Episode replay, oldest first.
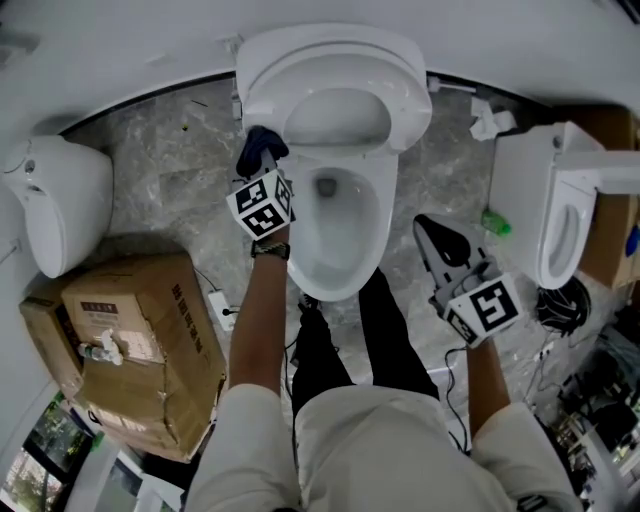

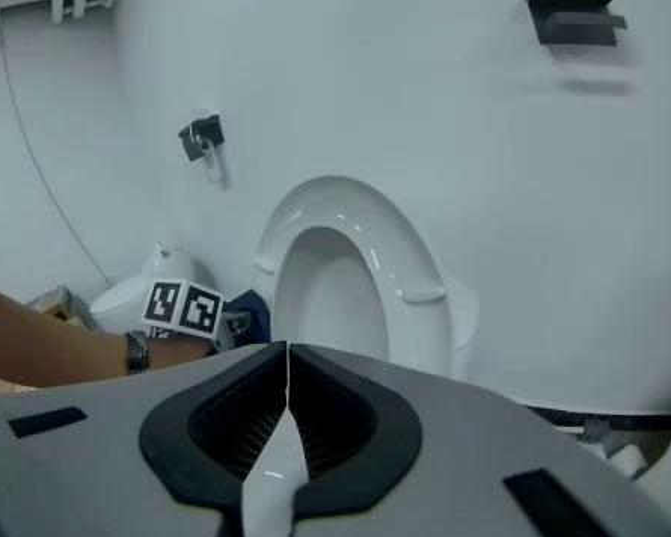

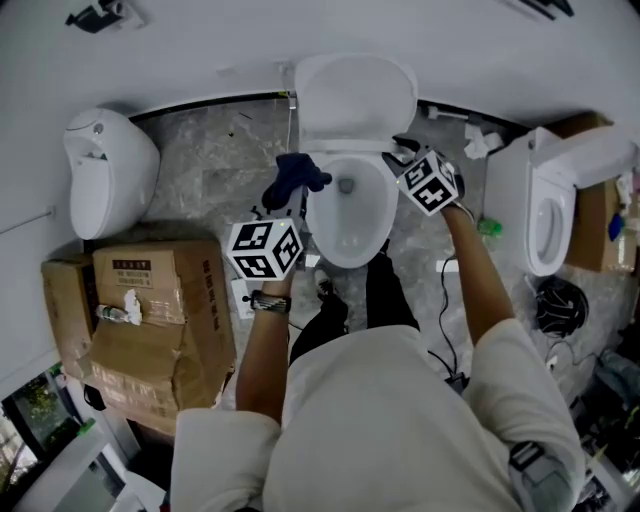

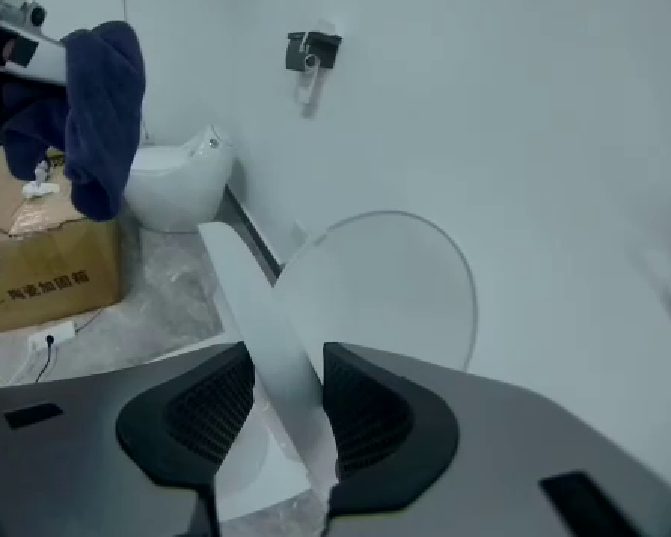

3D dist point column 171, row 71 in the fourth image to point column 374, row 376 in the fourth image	181 cm
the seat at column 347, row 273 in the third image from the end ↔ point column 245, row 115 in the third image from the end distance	66 cm
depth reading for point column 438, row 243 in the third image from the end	54 cm
